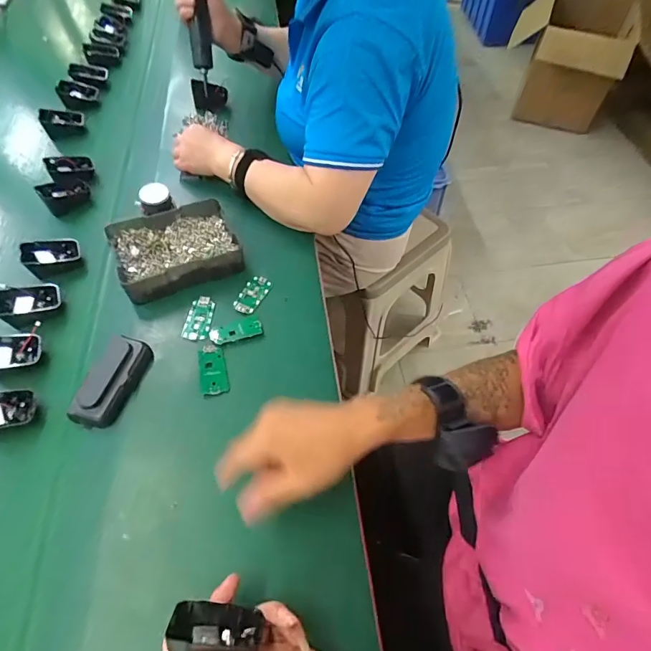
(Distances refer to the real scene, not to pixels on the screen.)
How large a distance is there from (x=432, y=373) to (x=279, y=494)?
3.630 ft

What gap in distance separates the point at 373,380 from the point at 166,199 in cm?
79.4

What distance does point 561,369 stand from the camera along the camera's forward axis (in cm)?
32.4

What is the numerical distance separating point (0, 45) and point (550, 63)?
2.110m

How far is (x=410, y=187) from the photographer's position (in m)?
0.691

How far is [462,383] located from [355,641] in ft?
0.833

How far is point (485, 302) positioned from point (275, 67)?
1040 mm

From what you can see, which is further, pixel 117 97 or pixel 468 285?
pixel 468 285

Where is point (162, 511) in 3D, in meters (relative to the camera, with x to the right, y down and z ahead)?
(-0.161, 0.183, 0.396)

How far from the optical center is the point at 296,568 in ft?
1.275

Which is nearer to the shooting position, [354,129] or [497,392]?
[497,392]

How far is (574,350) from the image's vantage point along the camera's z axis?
1.005ft

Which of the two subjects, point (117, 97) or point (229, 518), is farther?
point (117, 97)

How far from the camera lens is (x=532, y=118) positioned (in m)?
1.918

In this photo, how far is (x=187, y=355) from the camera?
0.493 meters

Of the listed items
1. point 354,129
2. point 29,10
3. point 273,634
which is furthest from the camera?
point 29,10

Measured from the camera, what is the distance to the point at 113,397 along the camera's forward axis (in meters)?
0.446

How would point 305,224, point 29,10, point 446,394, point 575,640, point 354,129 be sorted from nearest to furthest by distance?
point 575,640 → point 446,394 → point 354,129 → point 305,224 → point 29,10

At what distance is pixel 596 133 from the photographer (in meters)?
2.108

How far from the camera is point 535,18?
1.715m

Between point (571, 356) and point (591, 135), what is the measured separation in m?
2.357

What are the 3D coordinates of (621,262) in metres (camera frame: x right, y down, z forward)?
(0.206, -0.044, 0.279)

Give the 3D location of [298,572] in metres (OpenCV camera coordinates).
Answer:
(-0.026, 0.238, 0.387)
